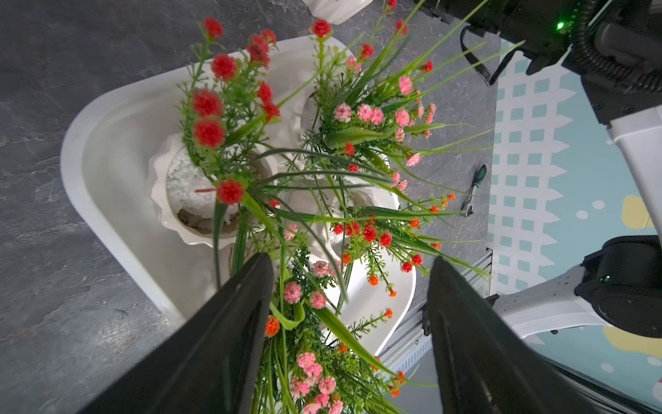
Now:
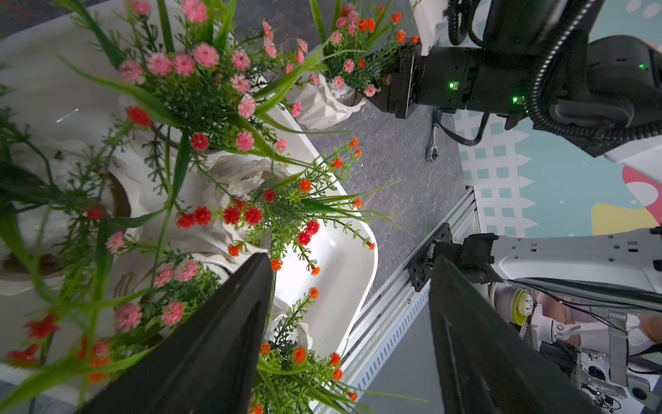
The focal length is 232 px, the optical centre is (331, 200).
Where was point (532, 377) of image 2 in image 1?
on the gripper
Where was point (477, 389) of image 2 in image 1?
on the gripper
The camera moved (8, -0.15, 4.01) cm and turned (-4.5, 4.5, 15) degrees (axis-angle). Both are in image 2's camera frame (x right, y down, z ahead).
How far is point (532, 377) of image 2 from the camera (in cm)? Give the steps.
Match in image 1: it moves with the camera, so can't triangulate
Depth ≈ 5.0 cm
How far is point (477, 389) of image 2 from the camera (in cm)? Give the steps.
Match in image 1: it moves with the camera, so can't triangulate
Depth ≈ 6.8 cm
